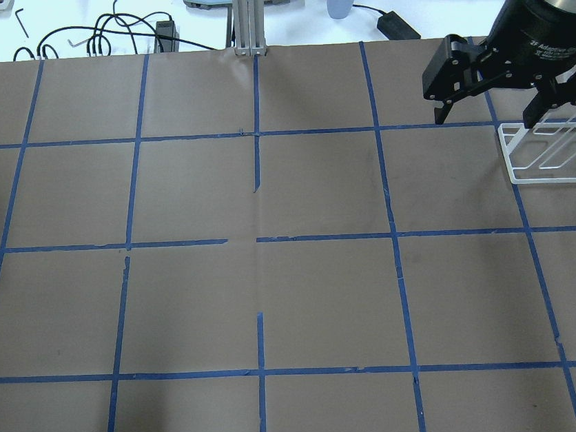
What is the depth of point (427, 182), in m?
0.91
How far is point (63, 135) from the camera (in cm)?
100.6
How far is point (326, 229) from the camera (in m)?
0.89
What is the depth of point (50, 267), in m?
0.88
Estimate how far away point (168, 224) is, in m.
0.91
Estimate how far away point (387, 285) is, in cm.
83.4
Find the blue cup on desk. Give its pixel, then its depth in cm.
(337, 9), 118.4 cm
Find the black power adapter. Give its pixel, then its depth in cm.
(390, 25), 116.8 cm
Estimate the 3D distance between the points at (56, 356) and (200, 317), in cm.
25.0
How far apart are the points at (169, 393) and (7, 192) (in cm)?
52.1
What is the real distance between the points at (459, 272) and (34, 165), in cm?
84.5
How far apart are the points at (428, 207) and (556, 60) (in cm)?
53.1
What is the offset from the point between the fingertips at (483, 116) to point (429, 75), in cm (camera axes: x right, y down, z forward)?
-7.3, -2.9, -4.3
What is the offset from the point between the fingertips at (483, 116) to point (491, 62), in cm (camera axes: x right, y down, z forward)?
-3.6, -2.4, -8.8
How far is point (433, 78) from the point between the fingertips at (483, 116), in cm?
9.9
